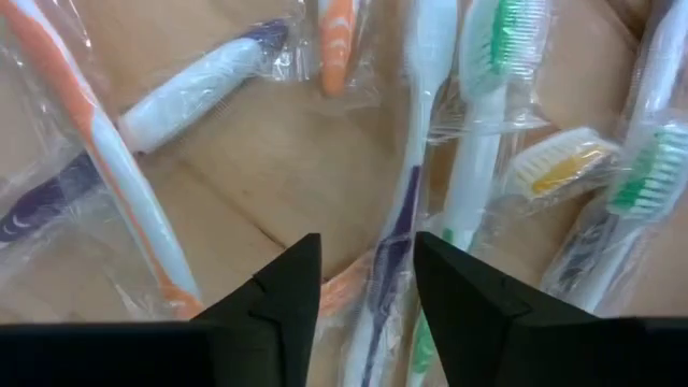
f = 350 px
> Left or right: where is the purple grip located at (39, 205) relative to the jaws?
left
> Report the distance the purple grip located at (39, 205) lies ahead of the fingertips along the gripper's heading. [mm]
approximately 15 mm
